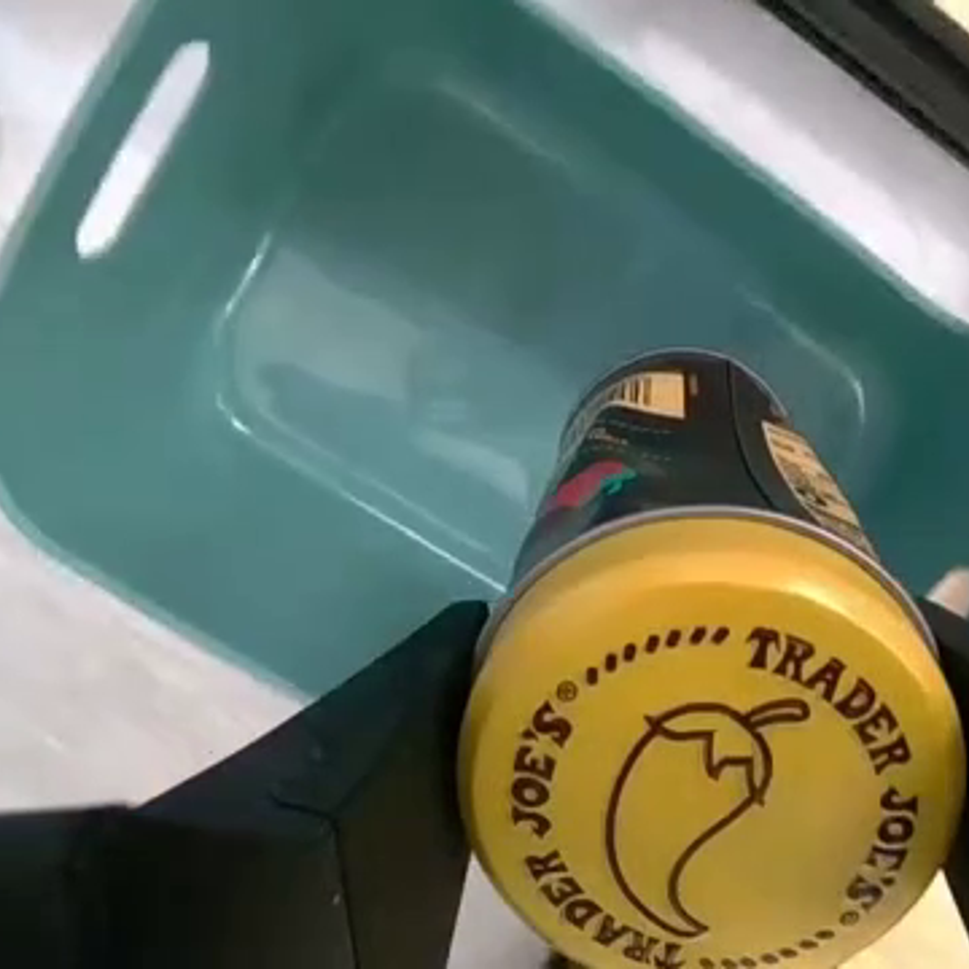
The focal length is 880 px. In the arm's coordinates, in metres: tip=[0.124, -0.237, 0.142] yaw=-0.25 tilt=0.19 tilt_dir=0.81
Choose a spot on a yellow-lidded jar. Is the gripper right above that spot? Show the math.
Yellow-lidded jar: at (709, 768)
Spot straight below the gripper: (695, 634)
Offset right in the picture ≈ -0.005 m
Offset up in the picture ≈ -0.002 m
Picture right, in the arm's axes = (cos(yaw), sin(yaw)) = (cos(-0.25), sin(-0.25)) = (0.969, -0.247)
Picture up, in the arm's axes = (-sin(yaw), cos(yaw)) = (0.247, 0.969)
Move = offset right * picture right + offset up * picture up = -0.005 * (0.969, -0.247) + (-0.002) * (0.247, 0.969) = (-0.005, -0.001) m
New position = tip + move = (0.124, -0.237) + (-0.005, -0.001) = (0.119, -0.238) m
Distance to move = sqrt((-0.005)^2 + (-0.001)^2) = 0.005 m
Lined up (within 0.02 m)? 0.005 < 0.02, so yes
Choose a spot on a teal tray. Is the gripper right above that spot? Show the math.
Teal tray: at (359, 351)
Spot straight below the gripper: (695, 634)
Offset right in the picture ≈ -0.066 m
Offset up in the picture ≈ 0.029 m
Picture right, in the arm's axes = (cos(yaw), sin(yaw)) = (cos(-0.25), sin(-0.25)) = (0.969, -0.247)
Picture up, in the arm's axes = (-sin(yaw), cos(yaw)) = (0.247, 0.969)
Move = offset right * picture right + offset up * picture up = -0.066 * (0.969, -0.247) + 0.029 * (0.247, 0.969) = (-0.057, 0.044) m
New position = tip + move = (0.124, -0.237) + (-0.057, 0.044) = (0.067, -0.193) m
Distance to move = sqrt((-0.057)^2 + 0.044^2) = 0.072 m
Lined up (within 0.02 m)? 0.072 >= 0.02, so no
